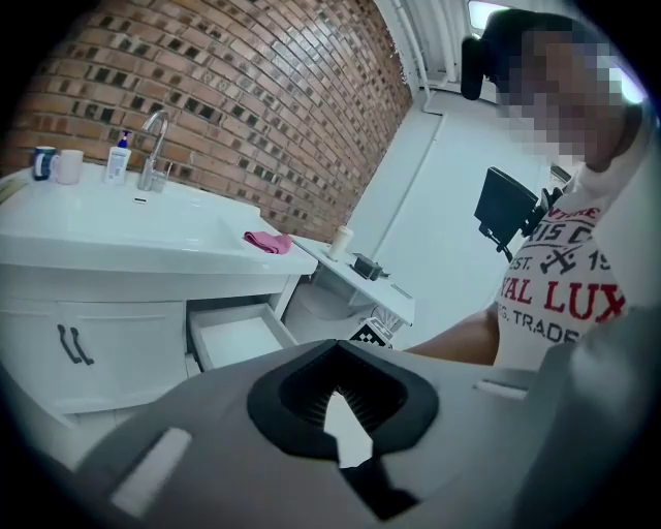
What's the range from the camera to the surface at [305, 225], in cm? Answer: It's about 125.6 cm away.
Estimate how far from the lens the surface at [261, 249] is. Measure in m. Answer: 0.485 m, roughly.
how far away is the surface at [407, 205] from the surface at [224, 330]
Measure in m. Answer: Straight line: 1.591 m.
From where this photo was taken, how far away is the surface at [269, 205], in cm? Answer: 94.1 cm or so.
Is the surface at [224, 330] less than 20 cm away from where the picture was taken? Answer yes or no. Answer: no
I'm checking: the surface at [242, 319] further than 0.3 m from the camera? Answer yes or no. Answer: yes
